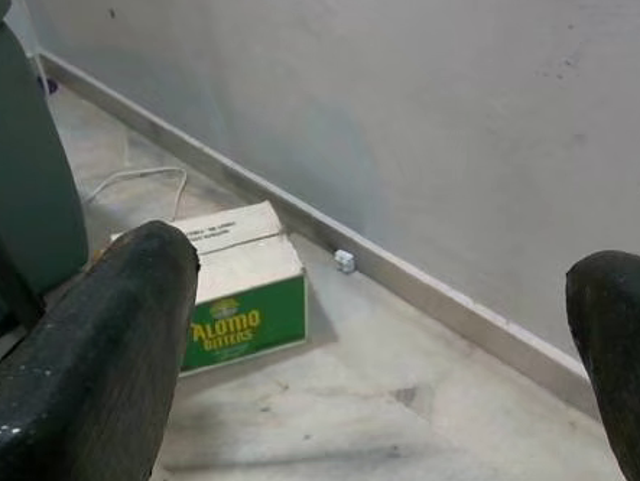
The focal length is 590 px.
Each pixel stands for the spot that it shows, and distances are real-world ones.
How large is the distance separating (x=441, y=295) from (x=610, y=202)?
13.86 inches

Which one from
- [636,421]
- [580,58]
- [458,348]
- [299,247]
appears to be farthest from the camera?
[299,247]

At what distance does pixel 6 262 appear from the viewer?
79.7 cm

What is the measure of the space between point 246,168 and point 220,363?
440 mm

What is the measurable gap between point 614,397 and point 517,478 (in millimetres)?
832

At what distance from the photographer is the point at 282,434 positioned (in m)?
0.886

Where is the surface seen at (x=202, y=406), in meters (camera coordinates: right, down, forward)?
(-0.184, 0.264, 0.930)

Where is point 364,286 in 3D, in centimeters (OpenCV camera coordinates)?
(8.4, 8.7, 107.6)

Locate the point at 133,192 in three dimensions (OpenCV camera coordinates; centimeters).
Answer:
(-41.6, -10.6, 132.8)

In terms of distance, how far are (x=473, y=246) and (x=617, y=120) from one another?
0.995ft

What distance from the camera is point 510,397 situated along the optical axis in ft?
2.945

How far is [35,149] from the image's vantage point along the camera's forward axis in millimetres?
930

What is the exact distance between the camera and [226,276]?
0.888 metres

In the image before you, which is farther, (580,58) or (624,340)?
(580,58)

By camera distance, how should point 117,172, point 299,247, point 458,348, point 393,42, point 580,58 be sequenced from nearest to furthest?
point 580,58 < point 393,42 < point 458,348 < point 299,247 < point 117,172

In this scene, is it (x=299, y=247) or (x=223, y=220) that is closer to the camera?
(x=223, y=220)

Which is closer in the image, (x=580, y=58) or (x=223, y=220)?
(x=580, y=58)

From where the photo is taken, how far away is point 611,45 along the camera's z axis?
581 millimetres

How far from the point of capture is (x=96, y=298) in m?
0.073

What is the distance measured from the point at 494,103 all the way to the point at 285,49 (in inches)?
14.56

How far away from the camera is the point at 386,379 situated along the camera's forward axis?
0.935m

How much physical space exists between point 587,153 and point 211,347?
2.015 ft

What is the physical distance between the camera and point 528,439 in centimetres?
84.9
